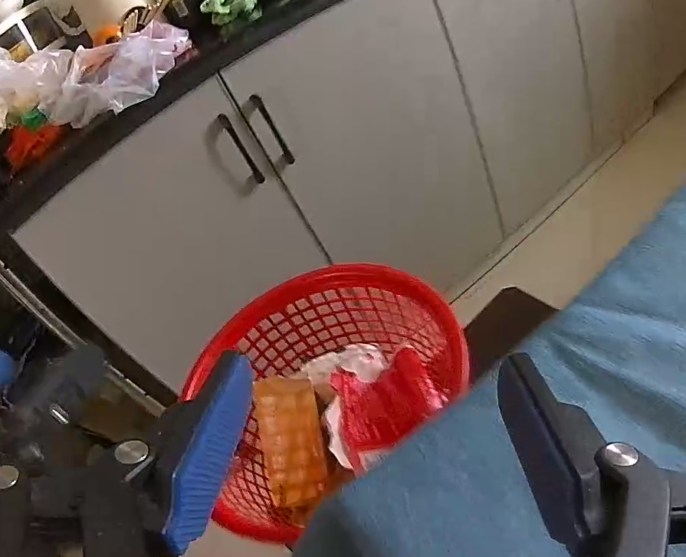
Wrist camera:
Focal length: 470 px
[request] Give a pixel on an orange packet, and its distance along the optical axis in millimetres. If it isn't there, say "unknown".
[reply] x=293, y=443, 330 mm
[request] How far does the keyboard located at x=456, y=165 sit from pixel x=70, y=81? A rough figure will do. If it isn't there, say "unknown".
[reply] unknown
